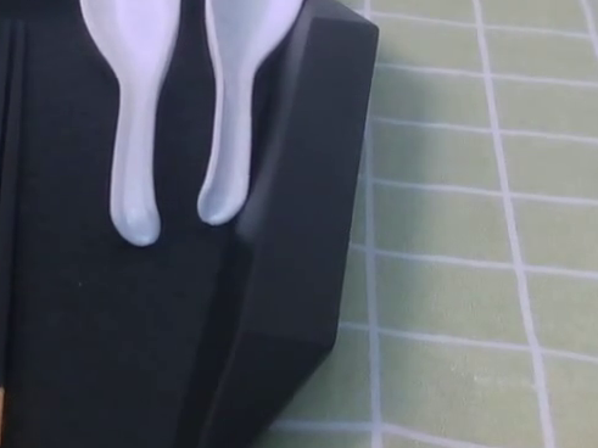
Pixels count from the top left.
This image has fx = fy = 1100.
Prompt: Of the two, the spot at pixel (542,432) and the spot at pixel (381,116), which is closest to the camera?
Response: spot at pixel (542,432)

Prompt: Please give distance of the spot at pixel (68,108) from the spot at pixel (313,112). (Unit: cm) Just the number.
Response: 10.5

Prompt: Please identify which of the spot at pixel (161,407) and the spot at pixel (313,112) is nearest the camera.
Response: spot at pixel (161,407)

Prompt: Please report the distance between the lens and the spot at pixel (460,207). (Unit: cm) Just the number.
Response: 43.9

Prompt: How far does the spot at pixel (132,14) lie from the point of view of this shot, in cm? Just the number.
Response: 43.8

